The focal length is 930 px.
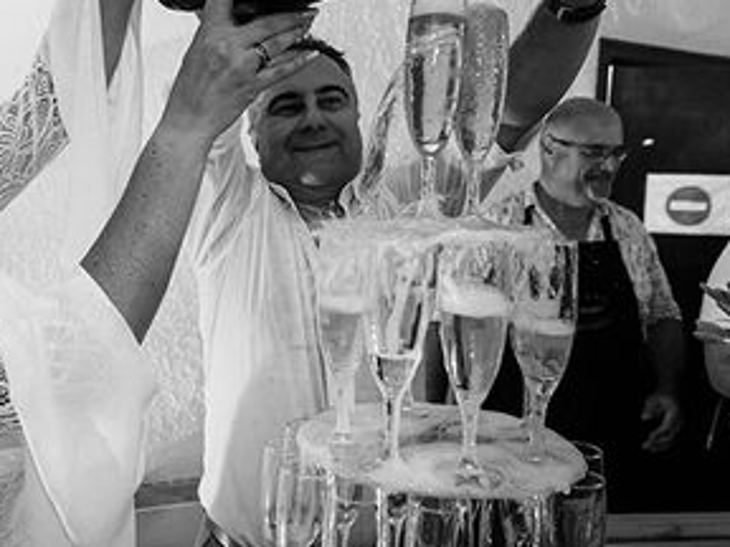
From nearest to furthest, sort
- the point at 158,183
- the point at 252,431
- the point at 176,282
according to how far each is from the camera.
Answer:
the point at 158,183 < the point at 252,431 < the point at 176,282

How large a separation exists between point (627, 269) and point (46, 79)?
1994 mm

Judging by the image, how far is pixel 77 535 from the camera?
1.00 metres

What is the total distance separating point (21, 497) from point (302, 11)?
0.77 meters

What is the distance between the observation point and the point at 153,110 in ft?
8.17

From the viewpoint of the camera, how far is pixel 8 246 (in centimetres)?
247

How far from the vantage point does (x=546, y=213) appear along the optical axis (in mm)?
2745

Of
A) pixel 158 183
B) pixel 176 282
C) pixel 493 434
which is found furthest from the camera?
pixel 176 282

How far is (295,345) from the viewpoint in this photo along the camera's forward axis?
5.52 ft

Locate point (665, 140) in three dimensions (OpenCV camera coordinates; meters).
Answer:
(1.17, -0.53, 3.90)

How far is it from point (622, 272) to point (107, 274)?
84.8 inches

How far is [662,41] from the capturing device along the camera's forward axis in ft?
12.8

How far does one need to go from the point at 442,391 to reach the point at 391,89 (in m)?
1.00

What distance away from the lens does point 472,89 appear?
939 millimetres

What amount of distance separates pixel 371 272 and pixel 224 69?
0.84 feet

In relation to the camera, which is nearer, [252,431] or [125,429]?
[125,429]

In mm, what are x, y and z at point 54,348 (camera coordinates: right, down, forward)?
(-308, 74, 886)

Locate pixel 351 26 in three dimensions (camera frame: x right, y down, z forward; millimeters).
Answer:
(-53, -796, 2995)

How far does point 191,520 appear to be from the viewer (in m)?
2.61

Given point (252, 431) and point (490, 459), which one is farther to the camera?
point (252, 431)

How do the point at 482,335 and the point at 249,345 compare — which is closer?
the point at 482,335

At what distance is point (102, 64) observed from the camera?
1.23m

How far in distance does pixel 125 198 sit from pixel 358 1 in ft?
7.41
